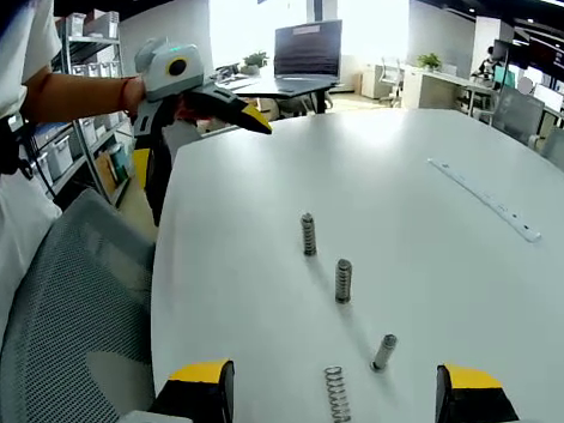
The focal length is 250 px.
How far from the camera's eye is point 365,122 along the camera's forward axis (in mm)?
717

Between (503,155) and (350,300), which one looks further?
(503,155)

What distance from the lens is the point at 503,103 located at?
1.52 m

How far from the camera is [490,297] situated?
0.21 meters

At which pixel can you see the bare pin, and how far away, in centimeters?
(384, 354), 16.1 centimeters

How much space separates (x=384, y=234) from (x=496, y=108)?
97.69 inches

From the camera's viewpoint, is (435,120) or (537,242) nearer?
(537,242)

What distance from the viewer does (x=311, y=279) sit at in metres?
0.28

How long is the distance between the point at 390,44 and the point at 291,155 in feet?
15.25

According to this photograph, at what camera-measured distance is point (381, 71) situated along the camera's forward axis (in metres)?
3.65

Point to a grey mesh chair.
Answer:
(66, 313)

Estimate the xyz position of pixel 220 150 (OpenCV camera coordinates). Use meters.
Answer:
(-0.165, -0.163, 0.649)

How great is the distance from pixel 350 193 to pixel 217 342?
30.4 centimetres

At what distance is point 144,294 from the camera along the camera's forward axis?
1.034 ft

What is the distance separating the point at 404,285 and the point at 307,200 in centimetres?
20.8

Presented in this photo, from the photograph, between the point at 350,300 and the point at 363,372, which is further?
the point at 350,300

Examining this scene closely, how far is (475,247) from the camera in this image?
0.907 feet

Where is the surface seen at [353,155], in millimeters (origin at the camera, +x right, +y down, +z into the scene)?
(153, -126, 530)

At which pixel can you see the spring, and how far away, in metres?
(337,393), 0.173 metres

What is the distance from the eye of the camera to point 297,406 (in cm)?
16.9
